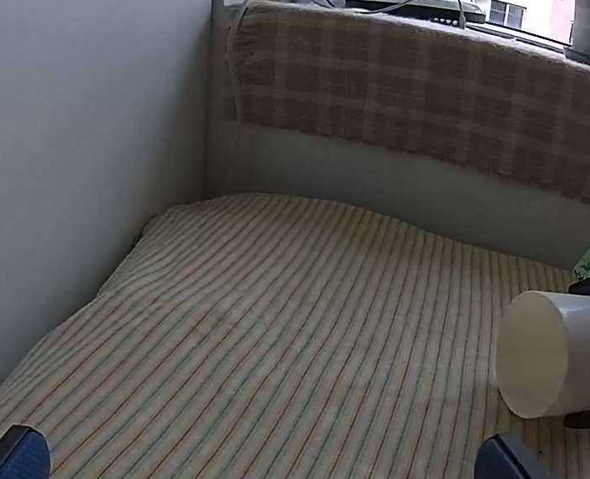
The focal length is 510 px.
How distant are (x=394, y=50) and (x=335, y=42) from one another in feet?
0.193

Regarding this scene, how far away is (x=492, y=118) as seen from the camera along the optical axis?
0.468m

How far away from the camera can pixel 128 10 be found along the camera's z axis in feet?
1.212

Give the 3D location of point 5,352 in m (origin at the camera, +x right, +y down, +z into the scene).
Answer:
(-0.197, 0.074, 0.306)

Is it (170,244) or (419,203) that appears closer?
(170,244)

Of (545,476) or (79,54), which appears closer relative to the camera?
(545,476)

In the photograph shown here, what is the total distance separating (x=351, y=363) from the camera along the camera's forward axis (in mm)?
300

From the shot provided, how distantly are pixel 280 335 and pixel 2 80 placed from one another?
0.767ft

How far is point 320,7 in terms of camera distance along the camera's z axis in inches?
19.35

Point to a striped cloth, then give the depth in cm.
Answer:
(256, 395), 26.5 cm

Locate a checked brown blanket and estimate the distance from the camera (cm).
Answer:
(424, 94), 48.0 cm

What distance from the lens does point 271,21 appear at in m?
0.493

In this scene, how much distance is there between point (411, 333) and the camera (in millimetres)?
338

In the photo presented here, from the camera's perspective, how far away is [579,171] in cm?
45.9

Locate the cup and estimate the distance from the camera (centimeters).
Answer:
(564, 353), 23.7 centimeters

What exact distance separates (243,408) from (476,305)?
21.0 centimetres

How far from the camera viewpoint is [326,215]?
0.482 metres

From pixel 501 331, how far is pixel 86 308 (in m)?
0.265

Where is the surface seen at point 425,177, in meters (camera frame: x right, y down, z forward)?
(0.133, -0.065, 0.515)

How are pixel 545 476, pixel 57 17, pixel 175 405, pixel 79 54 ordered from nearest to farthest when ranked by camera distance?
pixel 545 476, pixel 175 405, pixel 57 17, pixel 79 54
